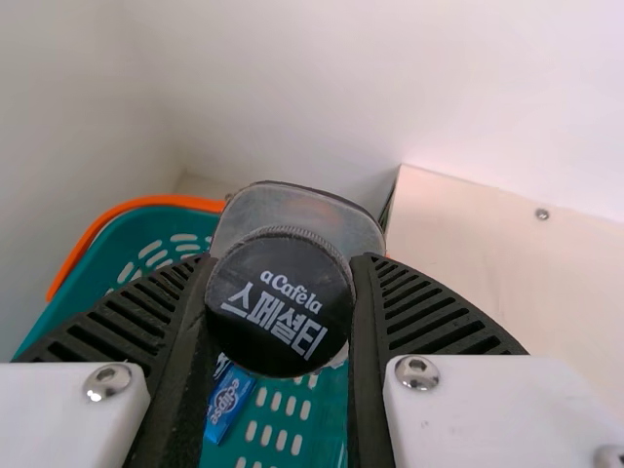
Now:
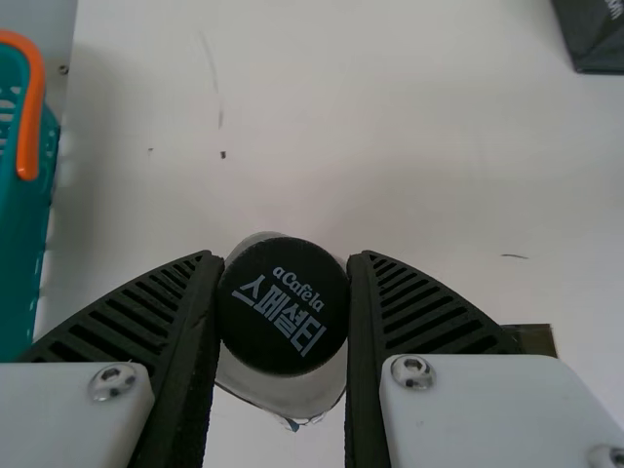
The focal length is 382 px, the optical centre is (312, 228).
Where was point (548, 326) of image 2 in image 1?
out of view
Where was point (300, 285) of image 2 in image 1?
moved
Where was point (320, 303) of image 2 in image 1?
moved
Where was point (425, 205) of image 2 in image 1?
out of view
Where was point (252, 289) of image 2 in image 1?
moved
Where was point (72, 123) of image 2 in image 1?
hidden
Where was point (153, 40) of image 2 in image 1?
[447, 258]
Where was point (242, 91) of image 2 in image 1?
[520, 327]
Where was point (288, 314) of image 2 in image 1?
moved
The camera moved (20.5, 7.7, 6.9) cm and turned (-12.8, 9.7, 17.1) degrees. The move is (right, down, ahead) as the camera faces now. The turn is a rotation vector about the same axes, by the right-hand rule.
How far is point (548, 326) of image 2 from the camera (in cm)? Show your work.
Same point in image 1: out of view, so can't triangulate
Estimated depth ≈ 30.3 cm
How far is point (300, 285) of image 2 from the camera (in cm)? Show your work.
Same point in image 1: it moved, so can't triangulate
Estimated depth ≈ 10.7 cm
